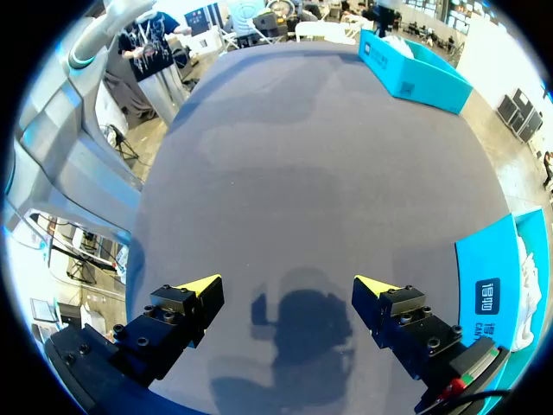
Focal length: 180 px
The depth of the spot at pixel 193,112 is 41 cm.
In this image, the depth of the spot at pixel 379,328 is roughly 7 cm.
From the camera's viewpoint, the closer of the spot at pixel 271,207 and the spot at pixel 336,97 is the spot at pixel 271,207.
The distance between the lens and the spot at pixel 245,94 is 41 cm.
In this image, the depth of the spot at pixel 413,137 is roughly 31 cm.
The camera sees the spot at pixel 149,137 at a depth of 165 cm.
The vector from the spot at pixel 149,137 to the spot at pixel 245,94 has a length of 214 cm.
